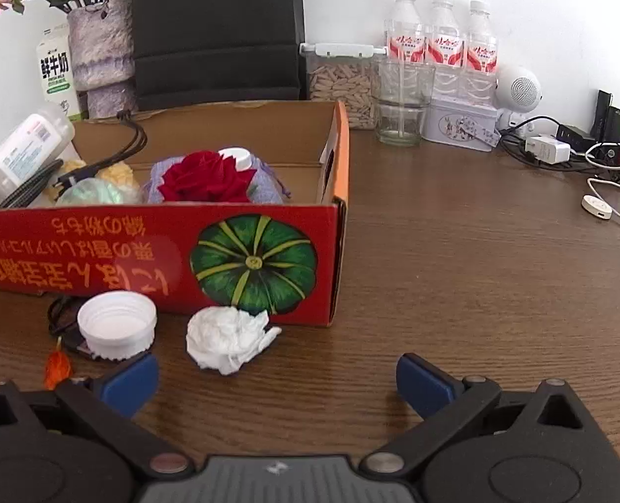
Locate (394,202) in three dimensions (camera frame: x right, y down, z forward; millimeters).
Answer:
(73, -42, 309)

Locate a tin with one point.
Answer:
(461, 122)

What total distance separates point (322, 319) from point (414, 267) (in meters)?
0.083

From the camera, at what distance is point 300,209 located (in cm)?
14.6

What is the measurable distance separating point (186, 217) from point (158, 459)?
11.4cm

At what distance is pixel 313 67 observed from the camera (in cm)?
46.1

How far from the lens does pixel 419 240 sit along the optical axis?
25.9 centimetres

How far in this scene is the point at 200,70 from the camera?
1.536ft

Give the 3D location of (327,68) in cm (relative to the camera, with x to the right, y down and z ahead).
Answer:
(2.7, -25.0, 45.9)

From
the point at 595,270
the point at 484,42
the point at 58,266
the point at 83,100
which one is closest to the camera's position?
the point at 58,266

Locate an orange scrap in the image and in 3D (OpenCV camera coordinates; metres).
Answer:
(57, 367), at (-0.119, 0.055, 0.138)

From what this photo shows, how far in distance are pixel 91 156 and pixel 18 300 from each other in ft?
0.779

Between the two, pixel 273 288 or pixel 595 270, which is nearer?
pixel 273 288

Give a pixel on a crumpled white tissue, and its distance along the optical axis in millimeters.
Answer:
(229,339), 154 millimeters

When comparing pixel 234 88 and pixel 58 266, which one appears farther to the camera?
pixel 234 88

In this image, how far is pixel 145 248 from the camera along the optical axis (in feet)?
0.529

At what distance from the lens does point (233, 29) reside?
0.433 m

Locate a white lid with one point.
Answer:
(116, 320)

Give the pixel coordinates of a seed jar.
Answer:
(342, 80)

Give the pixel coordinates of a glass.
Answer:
(402, 110)

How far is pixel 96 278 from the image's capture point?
17.7cm

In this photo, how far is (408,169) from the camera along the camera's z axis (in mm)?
378

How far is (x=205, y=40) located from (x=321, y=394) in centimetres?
48.9
